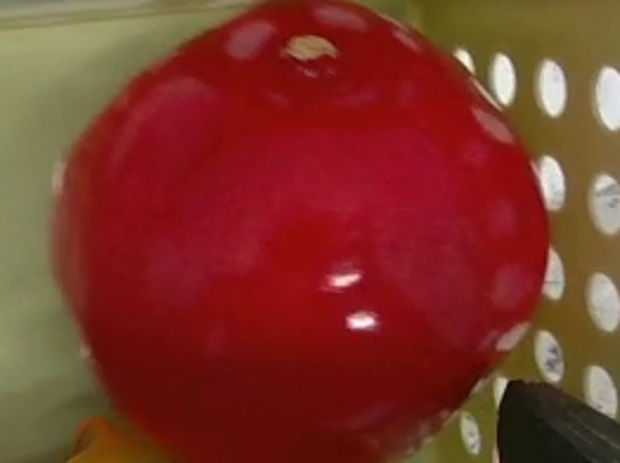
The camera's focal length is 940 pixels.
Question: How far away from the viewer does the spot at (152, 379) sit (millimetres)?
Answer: Close to 130mm.

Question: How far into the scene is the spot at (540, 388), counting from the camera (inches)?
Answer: The depth is 5.4in.

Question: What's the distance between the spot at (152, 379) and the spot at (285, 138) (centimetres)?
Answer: roughly 3.9cm

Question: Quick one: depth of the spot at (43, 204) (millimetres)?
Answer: Depth: 184mm.

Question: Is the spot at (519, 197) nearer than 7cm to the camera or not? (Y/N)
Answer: N

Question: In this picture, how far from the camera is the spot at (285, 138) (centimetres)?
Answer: The depth is 12.3cm.

